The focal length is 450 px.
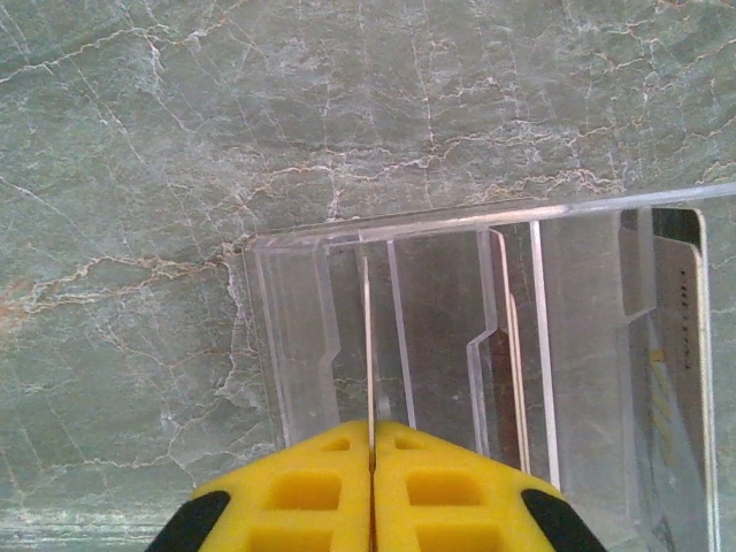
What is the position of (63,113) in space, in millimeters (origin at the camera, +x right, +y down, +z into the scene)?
(-83, -43, 119)

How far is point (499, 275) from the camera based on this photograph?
0.485ft

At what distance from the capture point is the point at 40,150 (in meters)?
0.119

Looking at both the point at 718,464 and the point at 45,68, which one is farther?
the point at 718,464

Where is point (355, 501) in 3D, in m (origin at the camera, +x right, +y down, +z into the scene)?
(-0.002, 0.032, 0.061)

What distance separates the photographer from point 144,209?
0.125m

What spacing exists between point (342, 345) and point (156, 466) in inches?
2.56

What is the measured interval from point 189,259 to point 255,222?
2.2 cm

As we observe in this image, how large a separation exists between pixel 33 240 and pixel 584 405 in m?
0.180

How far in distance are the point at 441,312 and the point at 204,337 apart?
0.073 meters

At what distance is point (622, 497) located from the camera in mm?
164

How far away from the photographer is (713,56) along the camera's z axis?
15.6cm

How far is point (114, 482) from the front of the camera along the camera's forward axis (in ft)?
0.427

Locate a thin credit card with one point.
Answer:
[368, 344]

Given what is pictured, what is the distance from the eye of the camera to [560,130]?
14.7 centimetres

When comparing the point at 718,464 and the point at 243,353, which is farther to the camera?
the point at 718,464

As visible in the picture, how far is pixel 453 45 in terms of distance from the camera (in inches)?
5.44

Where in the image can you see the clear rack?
[299,334]
